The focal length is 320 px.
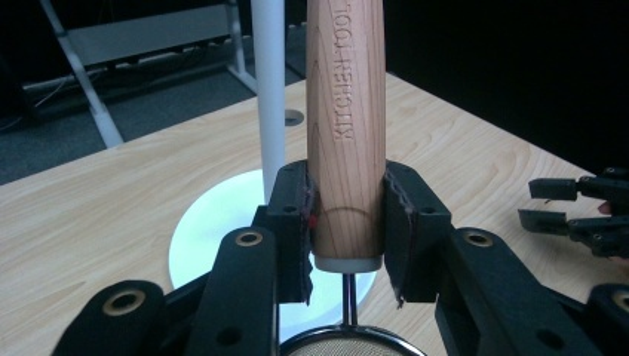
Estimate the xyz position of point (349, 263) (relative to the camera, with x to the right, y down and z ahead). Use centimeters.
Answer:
(1.0, 2.5, 9.5)

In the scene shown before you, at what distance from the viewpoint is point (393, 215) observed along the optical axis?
0.089 m

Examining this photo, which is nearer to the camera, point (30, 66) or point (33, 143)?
point (33, 143)

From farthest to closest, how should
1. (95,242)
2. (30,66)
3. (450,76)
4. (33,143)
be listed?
1. (30,66)
2. (33,143)
3. (450,76)
4. (95,242)

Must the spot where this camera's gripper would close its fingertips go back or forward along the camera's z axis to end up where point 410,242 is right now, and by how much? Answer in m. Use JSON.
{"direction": "back", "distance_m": 0.034}

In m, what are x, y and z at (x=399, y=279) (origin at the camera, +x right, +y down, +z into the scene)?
(0.022, 0.026, 0.083)

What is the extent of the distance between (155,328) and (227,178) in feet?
1.178

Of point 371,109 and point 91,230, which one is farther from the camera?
point 91,230

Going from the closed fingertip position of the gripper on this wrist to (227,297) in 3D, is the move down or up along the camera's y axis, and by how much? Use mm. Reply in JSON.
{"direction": "down", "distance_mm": 19}

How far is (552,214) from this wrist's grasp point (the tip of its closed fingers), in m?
0.284

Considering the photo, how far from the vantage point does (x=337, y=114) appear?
96mm

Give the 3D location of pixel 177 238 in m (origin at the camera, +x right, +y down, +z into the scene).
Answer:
(-0.139, 0.060, 0.324)

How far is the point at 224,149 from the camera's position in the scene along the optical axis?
444mm

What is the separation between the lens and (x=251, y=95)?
1.659 metres

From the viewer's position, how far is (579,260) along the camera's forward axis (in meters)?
0.335

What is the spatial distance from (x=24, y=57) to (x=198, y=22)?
2.831ft

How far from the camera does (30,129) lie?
140.4 centimetres

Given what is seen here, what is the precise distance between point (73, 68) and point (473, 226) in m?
1.527

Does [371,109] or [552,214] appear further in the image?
[552,214]

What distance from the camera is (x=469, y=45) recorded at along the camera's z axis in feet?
3.481

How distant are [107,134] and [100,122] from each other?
113 millimetres

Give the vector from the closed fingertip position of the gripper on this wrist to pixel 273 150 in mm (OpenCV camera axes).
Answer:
(-43, -24, 150)

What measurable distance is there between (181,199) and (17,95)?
159.4cm

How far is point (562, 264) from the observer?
33.0cm

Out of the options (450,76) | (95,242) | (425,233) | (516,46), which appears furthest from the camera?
(450,76)

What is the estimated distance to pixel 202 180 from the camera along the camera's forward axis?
15.77 inches

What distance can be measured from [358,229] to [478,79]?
1177 mm
